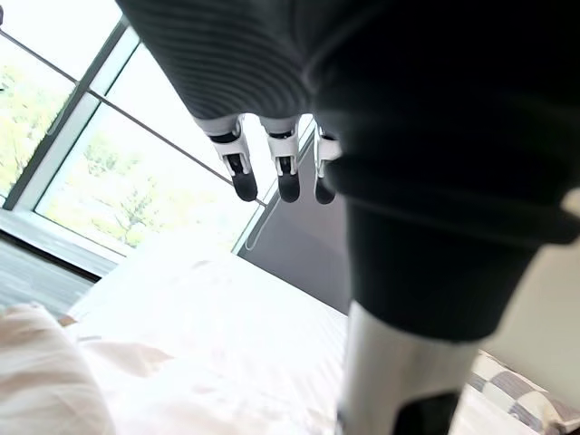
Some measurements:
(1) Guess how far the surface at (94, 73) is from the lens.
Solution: 1578mm
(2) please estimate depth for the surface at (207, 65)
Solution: 74mm
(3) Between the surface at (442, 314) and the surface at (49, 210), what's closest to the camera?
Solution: The surface at (442, 314)
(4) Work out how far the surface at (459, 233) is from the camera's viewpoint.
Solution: 53mm
